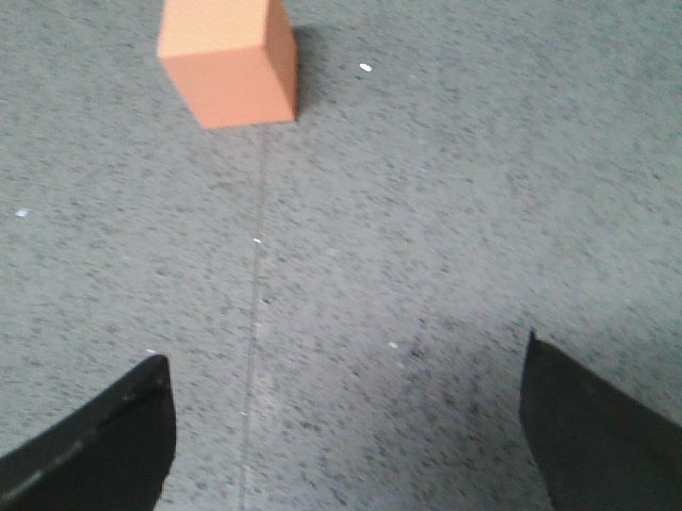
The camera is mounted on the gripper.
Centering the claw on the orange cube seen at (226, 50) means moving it 6.3 centimetres left and 6.8 centimetres up.
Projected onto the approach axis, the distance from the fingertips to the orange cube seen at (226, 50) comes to 19.6 centimetres.
